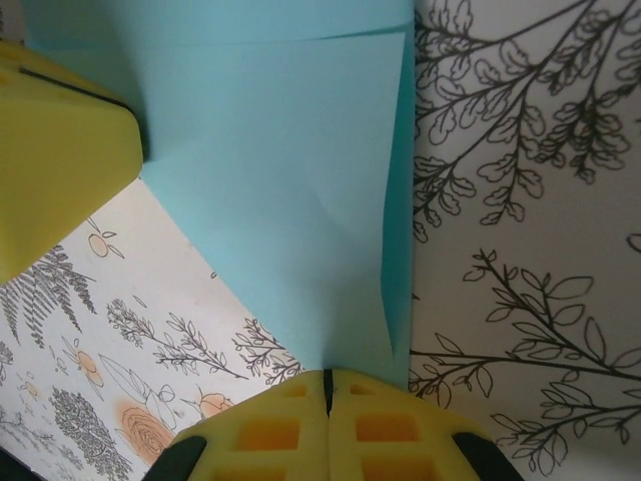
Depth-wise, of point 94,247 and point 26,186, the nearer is point 26,186.
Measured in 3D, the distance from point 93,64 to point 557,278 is 105 millimetres.
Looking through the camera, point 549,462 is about 75 millimetres away.
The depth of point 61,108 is 70 millimetres.
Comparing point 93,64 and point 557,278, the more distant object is point 93,64.
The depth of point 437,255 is 69 millimetres.
